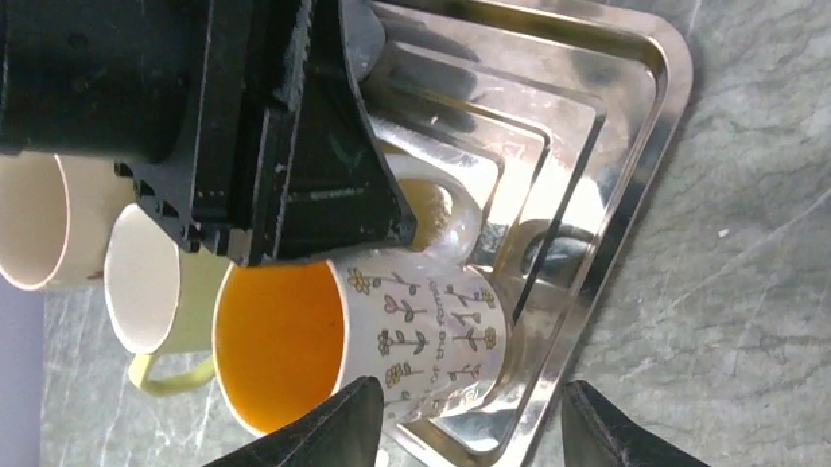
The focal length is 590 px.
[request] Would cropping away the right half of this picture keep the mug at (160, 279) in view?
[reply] yes
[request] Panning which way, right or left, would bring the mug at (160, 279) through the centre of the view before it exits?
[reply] left
